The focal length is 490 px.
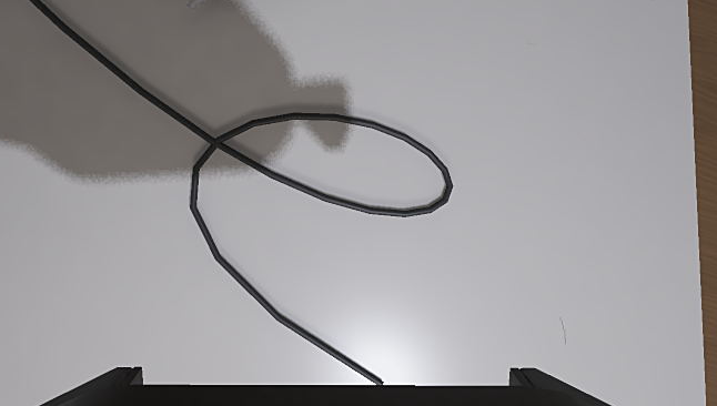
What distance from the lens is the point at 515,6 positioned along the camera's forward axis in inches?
10.89

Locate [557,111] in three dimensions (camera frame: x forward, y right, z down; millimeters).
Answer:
(284, 112, -52)

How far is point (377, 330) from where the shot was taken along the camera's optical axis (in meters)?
0.271

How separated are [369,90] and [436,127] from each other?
43mm

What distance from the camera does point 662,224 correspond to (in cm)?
29.9

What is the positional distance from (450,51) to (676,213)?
16.4 centimetres

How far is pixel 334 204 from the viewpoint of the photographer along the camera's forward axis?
263mm

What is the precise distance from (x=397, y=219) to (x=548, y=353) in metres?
0.118

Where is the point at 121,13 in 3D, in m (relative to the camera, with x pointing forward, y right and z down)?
(0.238, -0.121, -0.097)

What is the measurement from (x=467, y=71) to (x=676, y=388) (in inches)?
8.83

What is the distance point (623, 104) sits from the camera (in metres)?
0.291

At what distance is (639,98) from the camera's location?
0.960 feet

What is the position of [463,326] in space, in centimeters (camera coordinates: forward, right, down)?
(28.0, 5.8, 6.9)

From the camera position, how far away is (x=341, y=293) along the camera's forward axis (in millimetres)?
266

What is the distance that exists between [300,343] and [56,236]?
138 mm

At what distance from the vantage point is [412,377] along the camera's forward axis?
10.86 inches

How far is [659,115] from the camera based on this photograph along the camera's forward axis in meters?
0.295
